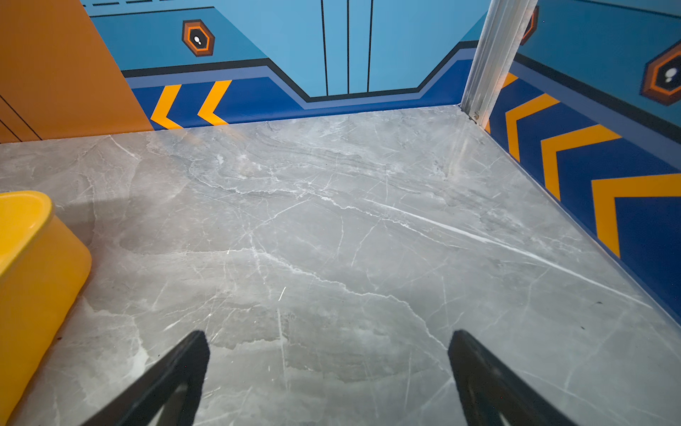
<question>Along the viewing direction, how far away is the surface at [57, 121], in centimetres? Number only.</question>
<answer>40.8</answer>
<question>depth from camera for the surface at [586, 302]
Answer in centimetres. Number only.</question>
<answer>17.9</answer>
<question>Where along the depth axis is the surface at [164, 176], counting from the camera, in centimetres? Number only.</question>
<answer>31.5</answer>
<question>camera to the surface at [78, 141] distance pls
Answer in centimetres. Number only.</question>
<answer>39.3</answer>
